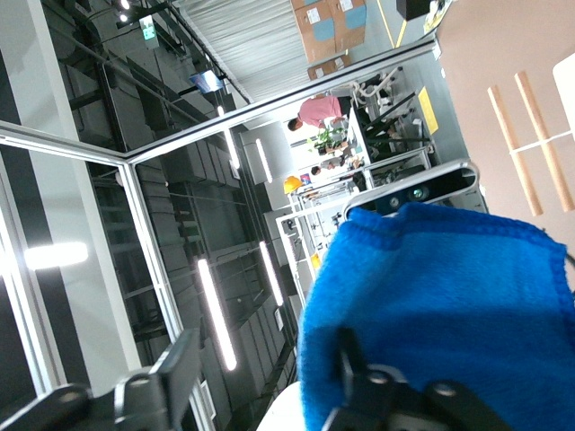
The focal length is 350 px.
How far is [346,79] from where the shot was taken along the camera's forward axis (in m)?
1.176

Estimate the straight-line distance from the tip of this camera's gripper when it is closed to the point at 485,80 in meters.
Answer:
0.937

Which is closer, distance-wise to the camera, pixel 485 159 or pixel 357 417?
pixel 357 417

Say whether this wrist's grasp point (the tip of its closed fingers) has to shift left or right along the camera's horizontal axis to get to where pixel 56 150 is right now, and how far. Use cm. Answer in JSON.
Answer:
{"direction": "left", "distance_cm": 64.7}

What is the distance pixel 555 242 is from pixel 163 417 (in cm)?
17.3

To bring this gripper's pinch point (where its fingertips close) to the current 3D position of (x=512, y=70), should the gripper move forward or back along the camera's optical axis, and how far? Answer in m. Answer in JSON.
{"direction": "forward", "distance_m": 0.569}

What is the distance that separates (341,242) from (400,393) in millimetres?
63

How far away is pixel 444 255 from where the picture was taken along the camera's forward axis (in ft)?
0.514

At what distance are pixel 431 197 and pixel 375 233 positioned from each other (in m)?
0.102

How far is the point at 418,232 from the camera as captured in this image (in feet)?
0.519

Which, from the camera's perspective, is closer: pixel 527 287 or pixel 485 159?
pixel 527 287

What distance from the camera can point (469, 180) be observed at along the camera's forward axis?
228 millimetres

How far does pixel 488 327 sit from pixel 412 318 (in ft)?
0.102

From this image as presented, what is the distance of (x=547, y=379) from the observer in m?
0.136

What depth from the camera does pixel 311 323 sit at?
0.477 ft

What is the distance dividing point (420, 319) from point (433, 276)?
0.065ft

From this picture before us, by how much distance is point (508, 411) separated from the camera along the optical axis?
133 millimetres

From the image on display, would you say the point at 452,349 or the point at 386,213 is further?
the point at 386,213

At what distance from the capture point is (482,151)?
0.987m

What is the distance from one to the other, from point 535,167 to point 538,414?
758mm

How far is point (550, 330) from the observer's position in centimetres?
14.5

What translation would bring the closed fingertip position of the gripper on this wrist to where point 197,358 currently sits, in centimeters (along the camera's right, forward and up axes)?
(-3.0, -1.2, -0.2)

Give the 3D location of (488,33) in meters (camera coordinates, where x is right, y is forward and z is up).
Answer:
(0.449, 0.778, 0.415)

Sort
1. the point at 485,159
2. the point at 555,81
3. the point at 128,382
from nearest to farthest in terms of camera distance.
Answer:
1. the point at 128,382
2. the point at 555,81
3. the point at 485,159

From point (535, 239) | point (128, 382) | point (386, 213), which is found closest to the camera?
point (128, 382)

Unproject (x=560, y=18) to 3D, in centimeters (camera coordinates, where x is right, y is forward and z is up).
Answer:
(44.6, 57.0, 32.8)

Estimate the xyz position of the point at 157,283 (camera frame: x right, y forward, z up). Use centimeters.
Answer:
(-50.4, 132.3, -25.4)
